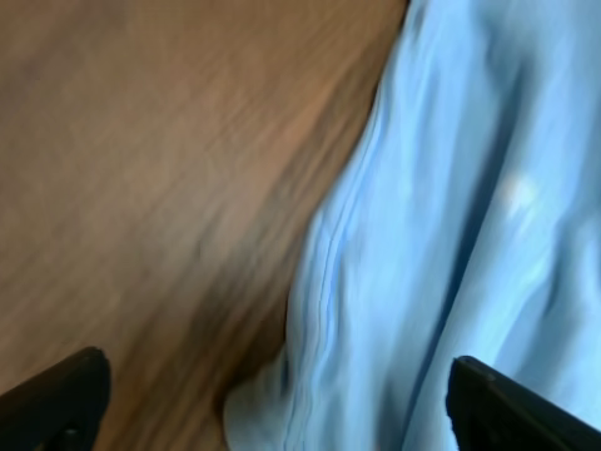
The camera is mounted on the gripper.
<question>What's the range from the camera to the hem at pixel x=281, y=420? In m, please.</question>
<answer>Around 0.141m</answer>
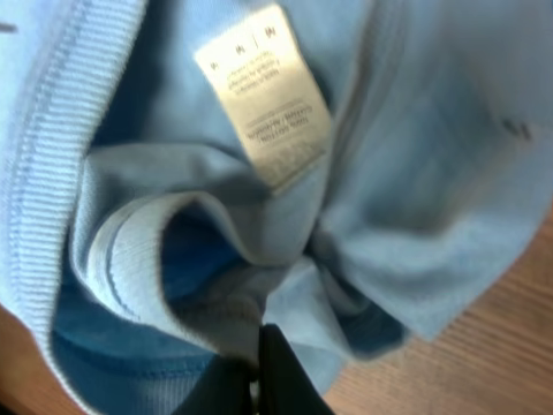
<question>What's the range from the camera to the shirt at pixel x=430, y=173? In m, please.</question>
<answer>Around 0.117m</answer>
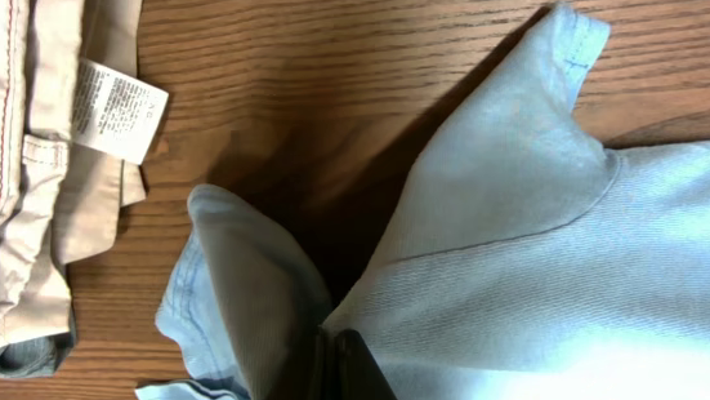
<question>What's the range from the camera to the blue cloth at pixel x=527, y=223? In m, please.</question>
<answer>Around 0.173m</answer>
